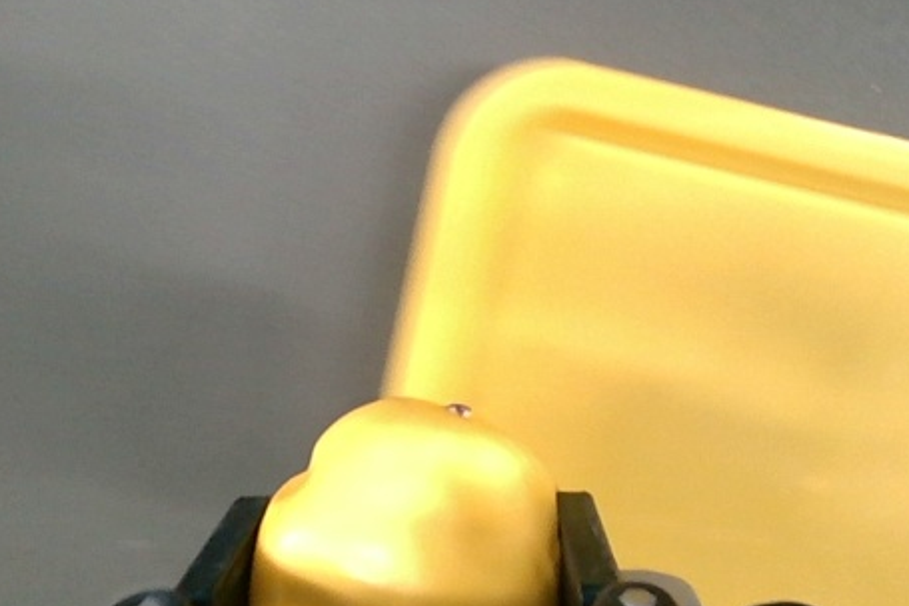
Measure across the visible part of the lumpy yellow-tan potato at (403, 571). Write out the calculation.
True size ≈ 5.3 cm
Edge pixels: (252, 571), (558, 571)
Size in the image = 558 - 252 = 306 px
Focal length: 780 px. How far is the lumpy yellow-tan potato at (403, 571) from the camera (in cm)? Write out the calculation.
Depth = focal length × true size / size in the image = 780 × 5.3 / 306 = 13.5 cm
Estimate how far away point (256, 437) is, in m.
0.303
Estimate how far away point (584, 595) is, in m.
0.121
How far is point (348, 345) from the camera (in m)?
0.291
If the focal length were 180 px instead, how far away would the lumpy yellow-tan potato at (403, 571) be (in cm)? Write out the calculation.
Depth = focal length × true size / size in the image = 180 × 5.3 / 306 = 3.1 cm
